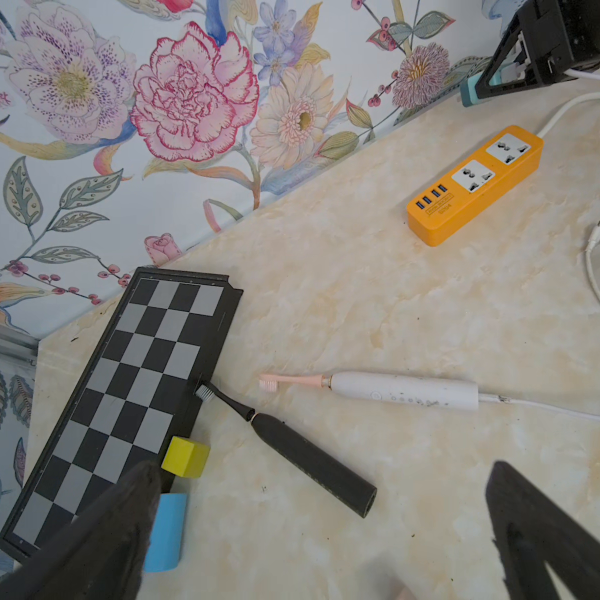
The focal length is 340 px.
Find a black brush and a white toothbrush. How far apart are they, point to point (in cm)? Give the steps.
Black brush: pixel (312, 468), depth ≈ 30.0 cm
White toothbrush: pixel (404, 390), depth ≈ 30.8 cm
Gap across the image ≈ 10.5 cm
Depth gap = 30.8 - 30.0 = 0.8 cm
Total distance = √(gap across the image² + depth gap²) = √(10.5² + 0.8²) = 10.5 cm
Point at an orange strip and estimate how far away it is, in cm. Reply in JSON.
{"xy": [472, 186], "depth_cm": 37.2}
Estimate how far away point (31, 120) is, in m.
0.35
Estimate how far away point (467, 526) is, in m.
0.27
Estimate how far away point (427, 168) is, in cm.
44.3
